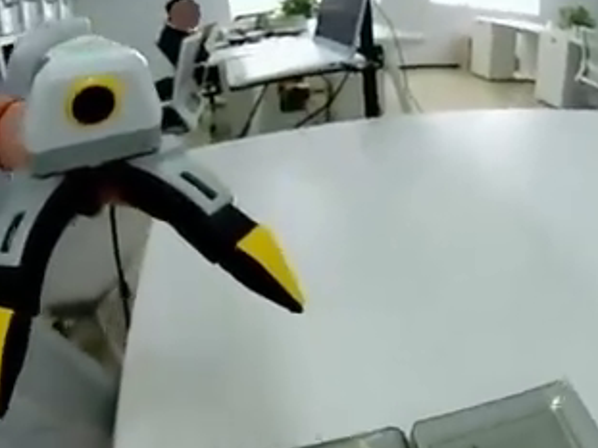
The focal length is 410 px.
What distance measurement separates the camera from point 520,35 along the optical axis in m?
3.768

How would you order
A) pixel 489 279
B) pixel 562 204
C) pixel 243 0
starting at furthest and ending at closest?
1. pixel 243 0
2. pixel 562 204
3. pixel 489 279

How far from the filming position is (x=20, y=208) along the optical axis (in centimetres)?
15.9

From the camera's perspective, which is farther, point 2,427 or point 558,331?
point 558,331

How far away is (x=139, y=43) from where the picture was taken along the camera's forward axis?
3.962 m

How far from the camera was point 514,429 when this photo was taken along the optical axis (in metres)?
0.190

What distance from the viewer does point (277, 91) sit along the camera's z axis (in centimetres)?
316.7

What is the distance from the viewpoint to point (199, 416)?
0.260 m

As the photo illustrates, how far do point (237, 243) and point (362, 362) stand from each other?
155 millimetres

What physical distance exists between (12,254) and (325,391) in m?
0.216

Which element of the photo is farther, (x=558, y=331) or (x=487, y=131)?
(x=487, y=131)

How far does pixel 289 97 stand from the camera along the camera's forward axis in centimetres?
320.6

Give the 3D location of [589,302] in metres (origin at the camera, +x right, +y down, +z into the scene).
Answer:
(0.263, 0.061, 0.296)

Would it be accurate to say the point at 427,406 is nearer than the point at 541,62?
Yes

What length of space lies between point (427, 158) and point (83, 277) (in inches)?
38.23

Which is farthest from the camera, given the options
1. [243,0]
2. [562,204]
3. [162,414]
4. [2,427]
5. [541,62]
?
[243,0]

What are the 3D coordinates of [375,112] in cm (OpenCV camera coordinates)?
(17.9, -27.1, 94.2)

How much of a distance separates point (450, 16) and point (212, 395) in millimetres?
5068

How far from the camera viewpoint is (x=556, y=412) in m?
0.192

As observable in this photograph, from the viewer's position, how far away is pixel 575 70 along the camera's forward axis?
2.836 meters

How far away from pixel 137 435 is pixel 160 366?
0.216 feet

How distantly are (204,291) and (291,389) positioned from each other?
0.147m

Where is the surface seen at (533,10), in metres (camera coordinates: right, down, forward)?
(2.859, -2.872, 4.051)
